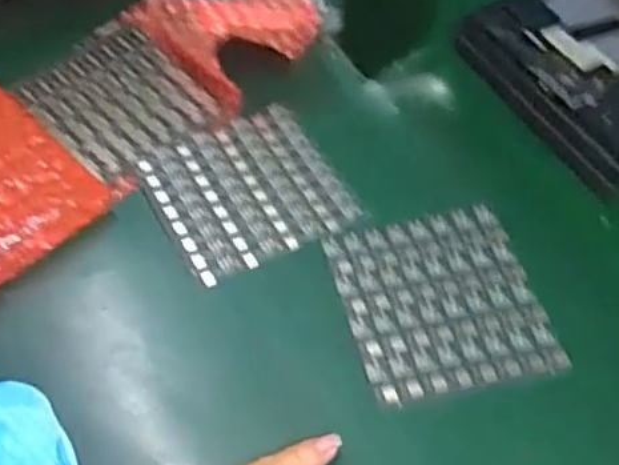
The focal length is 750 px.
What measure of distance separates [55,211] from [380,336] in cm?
18.0

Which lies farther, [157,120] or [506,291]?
[157,120]

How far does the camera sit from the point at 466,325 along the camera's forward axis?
1.263 ft

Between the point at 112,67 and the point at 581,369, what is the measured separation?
327 mm

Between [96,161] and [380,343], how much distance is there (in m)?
0.195

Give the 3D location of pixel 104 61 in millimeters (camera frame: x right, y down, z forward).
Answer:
(-134, -110, 489)

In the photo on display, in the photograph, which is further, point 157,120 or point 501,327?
point 157,120

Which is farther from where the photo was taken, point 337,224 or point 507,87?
point 507,87

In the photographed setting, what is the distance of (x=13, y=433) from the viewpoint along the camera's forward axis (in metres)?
0.268

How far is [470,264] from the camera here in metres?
0.406

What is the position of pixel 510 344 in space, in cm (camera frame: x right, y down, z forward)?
(9.6, 5.6, 38.0)

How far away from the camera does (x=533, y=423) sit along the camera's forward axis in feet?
1.154

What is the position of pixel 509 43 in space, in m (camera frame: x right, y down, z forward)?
(0.115, -0.109, 0.478)

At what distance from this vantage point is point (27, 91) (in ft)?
1.543

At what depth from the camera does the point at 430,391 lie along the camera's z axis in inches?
14.29

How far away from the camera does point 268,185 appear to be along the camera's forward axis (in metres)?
0.434

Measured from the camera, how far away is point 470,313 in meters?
0.389

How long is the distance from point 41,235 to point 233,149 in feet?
0.403

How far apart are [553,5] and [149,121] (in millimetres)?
258

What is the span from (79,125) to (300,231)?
153 millimetres

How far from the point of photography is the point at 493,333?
383 millimetres
